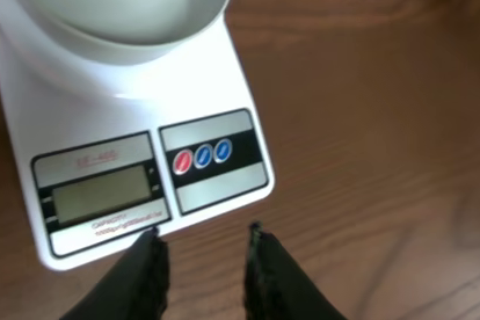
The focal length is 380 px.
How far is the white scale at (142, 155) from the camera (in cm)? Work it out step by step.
Physical span ≈ 15.1 cm
Edges: (6, 117), (235, 57)
Span in pixels = √((235 − 6)² + (117 − 57)²) = 237 px
Distance = focal length × physical span / span in pixels = 380 × 15.1 / 237 = 24.2 cm
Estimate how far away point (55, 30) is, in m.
0.175
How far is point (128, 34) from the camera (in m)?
0.224
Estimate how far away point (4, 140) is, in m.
0.217
